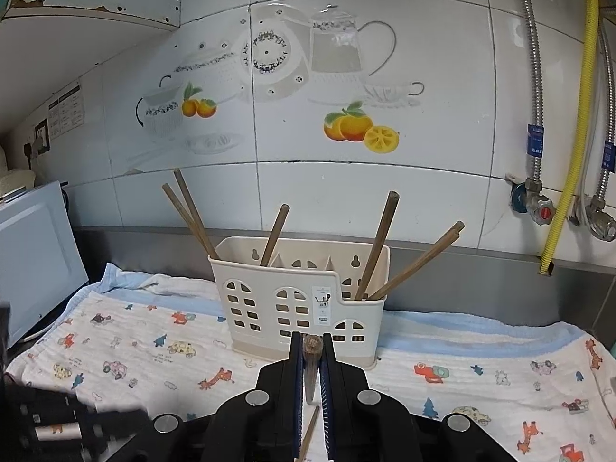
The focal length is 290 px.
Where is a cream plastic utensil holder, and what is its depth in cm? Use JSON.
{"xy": [306, 287], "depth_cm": 29.1}
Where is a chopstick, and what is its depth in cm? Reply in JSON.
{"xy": [454, 233], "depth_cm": 20.1}
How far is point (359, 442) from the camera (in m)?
0.07
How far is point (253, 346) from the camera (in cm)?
36.3
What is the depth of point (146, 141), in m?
0.42
